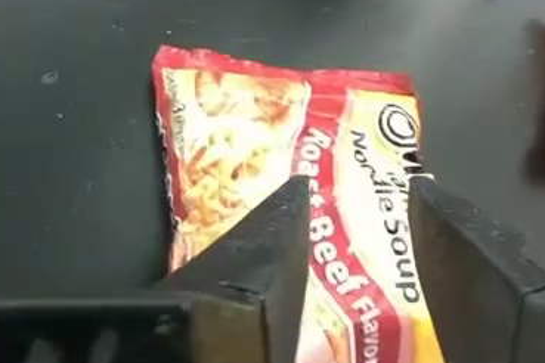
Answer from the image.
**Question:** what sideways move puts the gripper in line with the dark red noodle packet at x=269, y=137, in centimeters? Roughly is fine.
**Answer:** Left 3cm.

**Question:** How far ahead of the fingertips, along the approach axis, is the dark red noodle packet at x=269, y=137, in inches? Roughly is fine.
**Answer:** 2in.

